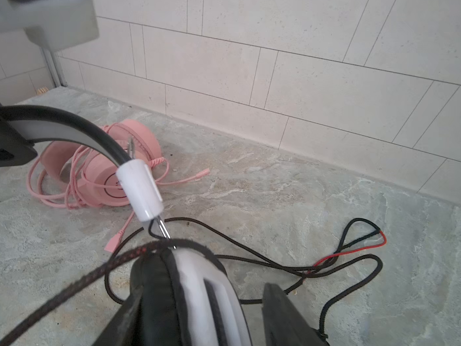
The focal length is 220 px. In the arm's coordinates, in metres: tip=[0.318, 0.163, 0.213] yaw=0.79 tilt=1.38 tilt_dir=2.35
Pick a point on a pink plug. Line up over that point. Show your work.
Pink plug: at (111, 243)
Going straight down, the gripper lands: below the picture
Offset right in the picture ≈ -0.124 m
Offset up in the picture ≈ 0.155 m
Picture right, in the arm's axes = (cos(yaw), sin(yaw)) = (cos(0.79), sin(0.79)) = (0.704, 0.710)
Picture up, in the arm's axes = (-sin(yaw), cos(yaw)) = (-0.710, 0.704)
Move = offset right × picture right + offset up × picture up = -0.124 × (0.704, 0.710) + 0.155 × (-0.710, 0.704) = (-0.197, 0.021) m
Target = tip + move = (0.318, 0.163) + (-0.197, 0.021) = (0.121, 0.184) m
Distance to move = √((-0.197)² + 0.021²) = 0.198 m
Lined up before moving (within 0.02 m)? 0.198 ≥ 0.02, so no
